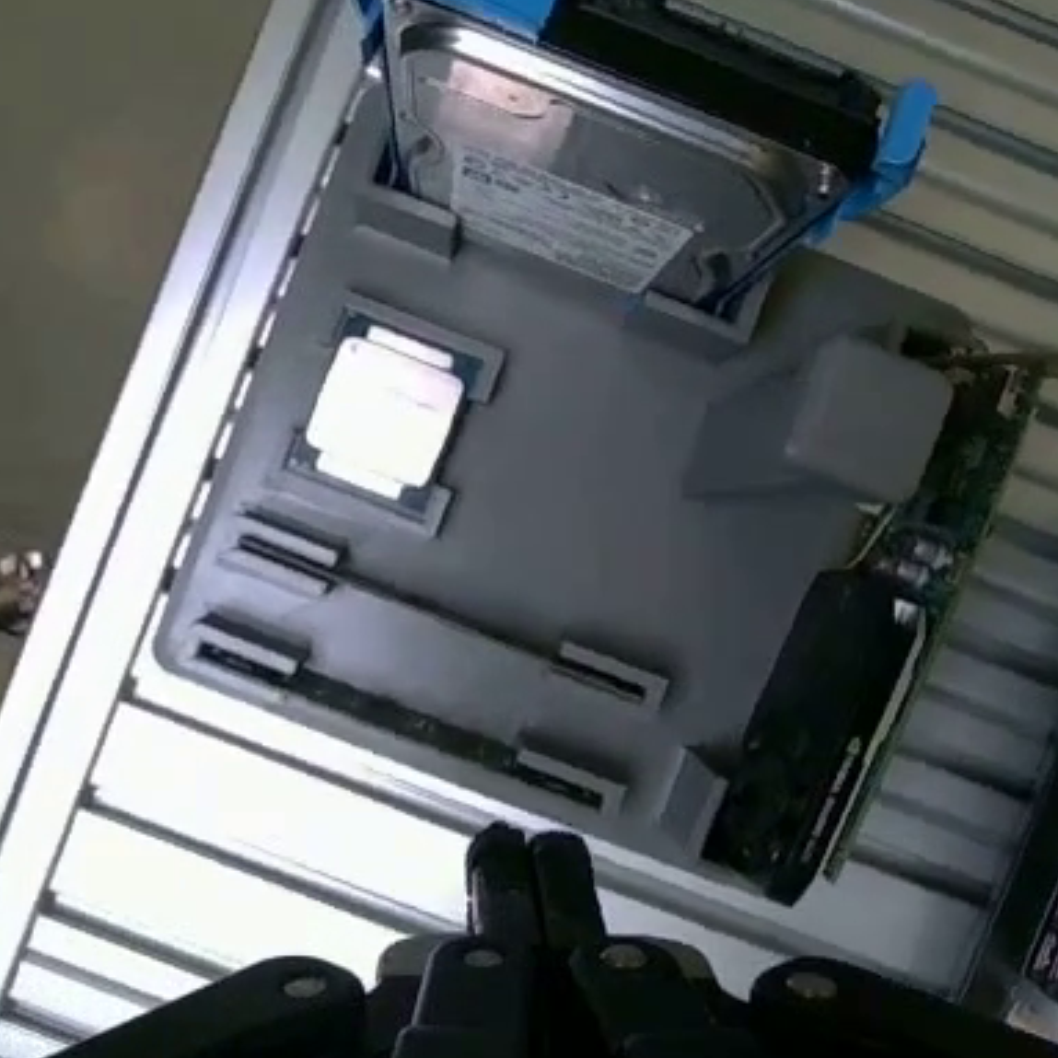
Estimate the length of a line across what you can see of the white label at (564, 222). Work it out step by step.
Real size ~ 6.1 cm
Opposite edges: (453, 180), (667, 262)
Size in the image = sqrt((667 - 453)**2 + (262 - 180)**2) = 229 px
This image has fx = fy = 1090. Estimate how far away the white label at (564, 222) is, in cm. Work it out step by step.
Depth = focal length * real size / size in the image = 1090 * 6.1 / 229 = 29.0 cm
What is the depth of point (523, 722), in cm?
35.5
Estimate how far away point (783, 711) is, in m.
0.318
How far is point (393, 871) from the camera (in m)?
0.367
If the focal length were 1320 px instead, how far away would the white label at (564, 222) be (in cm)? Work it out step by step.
Depth = focal length * real size / size in the image = 1320 * 6.1 / 229 = 35.2 cm
